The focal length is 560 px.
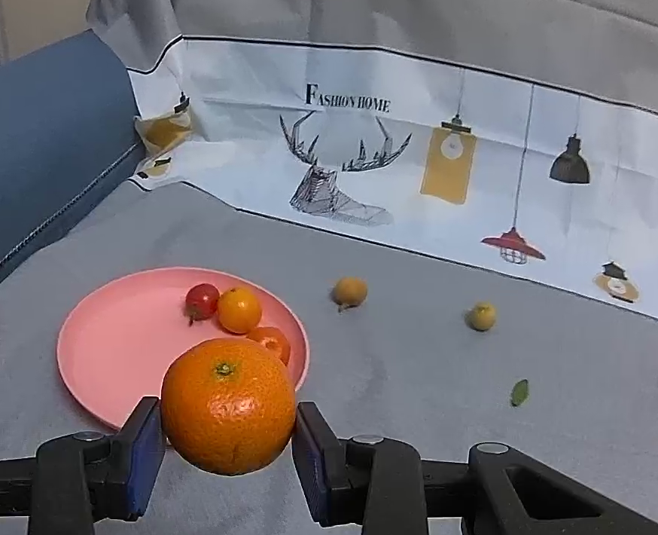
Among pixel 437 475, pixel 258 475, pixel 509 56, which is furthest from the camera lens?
pixel 509 56

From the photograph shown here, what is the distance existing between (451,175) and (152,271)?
0.42 m

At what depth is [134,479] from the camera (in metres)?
0.09

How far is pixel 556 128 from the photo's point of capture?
2.318 ft

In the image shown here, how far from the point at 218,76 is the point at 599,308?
0.57 m

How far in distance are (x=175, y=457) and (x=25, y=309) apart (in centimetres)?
19.9

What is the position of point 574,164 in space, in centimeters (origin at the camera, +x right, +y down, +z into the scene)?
(33.6, -13.7, 70.7)

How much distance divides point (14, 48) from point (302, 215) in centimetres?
82.7

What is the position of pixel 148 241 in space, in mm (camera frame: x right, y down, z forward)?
(-187, -28, 568)

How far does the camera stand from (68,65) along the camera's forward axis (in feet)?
2.01

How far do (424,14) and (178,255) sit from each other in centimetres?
44.6

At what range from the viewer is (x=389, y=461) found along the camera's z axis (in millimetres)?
91

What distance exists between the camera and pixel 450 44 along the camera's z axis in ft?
2.28

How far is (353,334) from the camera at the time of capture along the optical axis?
1.668 feet

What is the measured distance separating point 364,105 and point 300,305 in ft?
1.09

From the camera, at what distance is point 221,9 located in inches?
27.79

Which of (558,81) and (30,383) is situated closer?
(30,383)

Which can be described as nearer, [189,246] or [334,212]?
[189,246]

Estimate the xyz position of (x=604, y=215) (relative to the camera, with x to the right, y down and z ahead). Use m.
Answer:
(0.373, -0.070, 0.690)

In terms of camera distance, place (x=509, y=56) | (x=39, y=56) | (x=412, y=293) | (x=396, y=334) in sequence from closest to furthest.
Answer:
(x=396, y=334), (x=412, y=293), (x=39, y=56), (x=509, y=56)

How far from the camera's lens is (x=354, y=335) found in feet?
1.66

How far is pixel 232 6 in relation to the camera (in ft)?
2.31

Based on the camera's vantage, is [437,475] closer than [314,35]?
Yes
